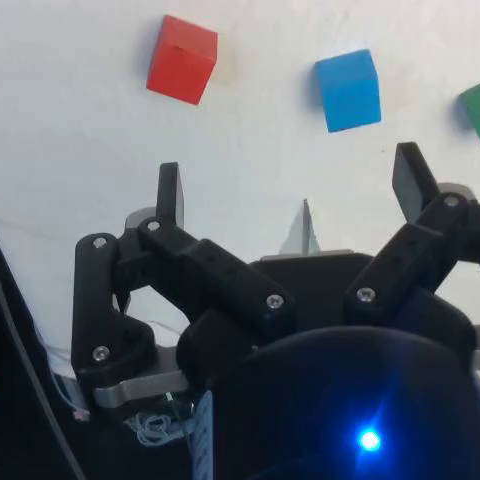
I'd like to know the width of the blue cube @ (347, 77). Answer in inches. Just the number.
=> 1.9
